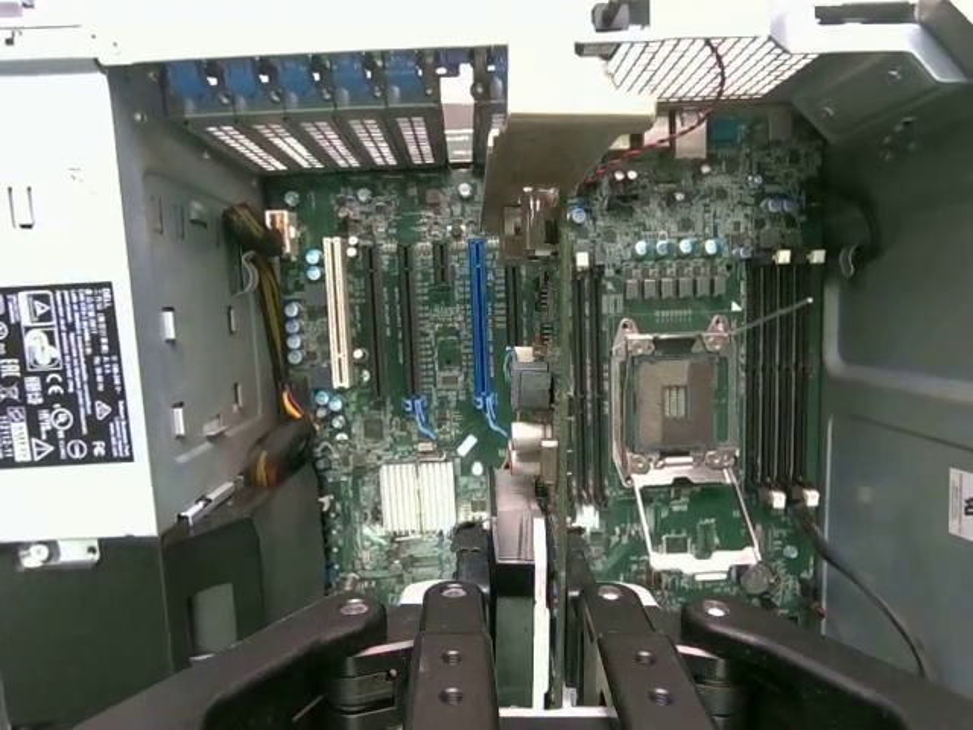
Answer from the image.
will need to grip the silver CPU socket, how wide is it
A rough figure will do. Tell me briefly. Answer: About 3 in.
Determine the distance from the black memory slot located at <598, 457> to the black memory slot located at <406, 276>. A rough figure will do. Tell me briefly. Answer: Looks like 6 in.
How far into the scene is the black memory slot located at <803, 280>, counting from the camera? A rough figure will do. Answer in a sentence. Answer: It's about 14 in away.
